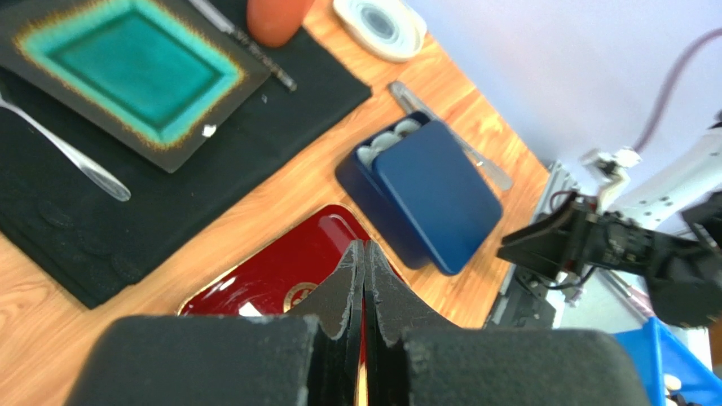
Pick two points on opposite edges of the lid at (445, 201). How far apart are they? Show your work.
True span ≈ 18.0 cm
Opposite edges: (402, 141), (478, 248)
Apparent span = √((478 - 402)² + (248 - 141)²) = 131 px
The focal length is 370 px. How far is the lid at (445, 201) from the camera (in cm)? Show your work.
Distance from the camera = focal length · true span / apparent span = 370 · 18.0 / 131 = 50.8 cm
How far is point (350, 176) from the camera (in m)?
0.484
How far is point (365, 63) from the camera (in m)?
0.646
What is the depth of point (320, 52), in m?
0.581
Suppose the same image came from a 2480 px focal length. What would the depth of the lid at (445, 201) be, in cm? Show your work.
Distance from the camera = focal length · true span / apparent span = 2480 · 18.0 / 131 = 340.8 cm
